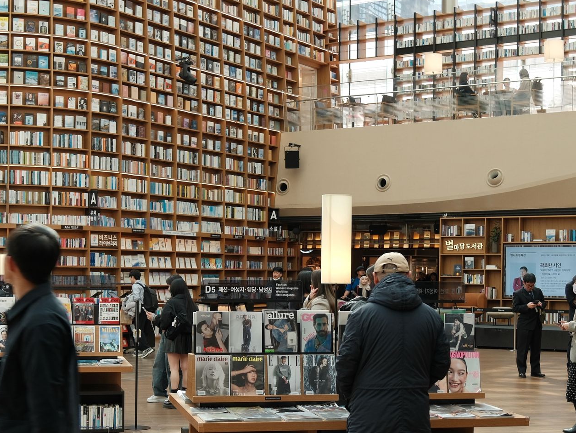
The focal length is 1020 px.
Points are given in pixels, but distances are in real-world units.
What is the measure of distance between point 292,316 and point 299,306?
1.78m

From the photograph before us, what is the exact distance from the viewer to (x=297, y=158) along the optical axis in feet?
63.2

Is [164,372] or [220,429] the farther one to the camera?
[164,372]

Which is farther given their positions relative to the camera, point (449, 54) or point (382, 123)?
point (449, 54)

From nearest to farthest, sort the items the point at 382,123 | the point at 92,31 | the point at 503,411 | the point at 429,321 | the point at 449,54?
1. the point at 429,321
2. the point at 503,411
3. the point at 92,31
4. the point at 382,123
5. the point at 449,54

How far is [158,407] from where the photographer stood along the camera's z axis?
9.34 meters

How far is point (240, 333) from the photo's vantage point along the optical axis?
5335 mm

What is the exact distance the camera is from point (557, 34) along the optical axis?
2171 cm

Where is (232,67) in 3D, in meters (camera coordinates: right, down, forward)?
(-1.02, -2.73, 18.70)

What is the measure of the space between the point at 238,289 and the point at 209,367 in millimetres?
1615

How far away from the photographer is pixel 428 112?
18109 mm

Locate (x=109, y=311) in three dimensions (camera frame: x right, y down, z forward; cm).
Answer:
(-141, 75, 796)

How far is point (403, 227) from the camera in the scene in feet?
63.3

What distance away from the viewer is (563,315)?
16588mm

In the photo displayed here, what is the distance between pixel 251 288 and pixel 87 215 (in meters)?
9.10

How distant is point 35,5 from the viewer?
15.2 metres

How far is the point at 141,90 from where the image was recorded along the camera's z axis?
16654 mm

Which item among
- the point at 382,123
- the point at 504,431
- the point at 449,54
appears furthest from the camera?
the point at 449,54

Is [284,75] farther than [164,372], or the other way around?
[284,75]

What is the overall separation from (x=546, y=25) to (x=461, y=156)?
5.85 meters

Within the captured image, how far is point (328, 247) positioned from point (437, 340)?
2.11 metres

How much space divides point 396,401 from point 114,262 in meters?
12.1

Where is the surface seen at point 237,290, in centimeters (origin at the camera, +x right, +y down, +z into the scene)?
(-34, 49, 679)
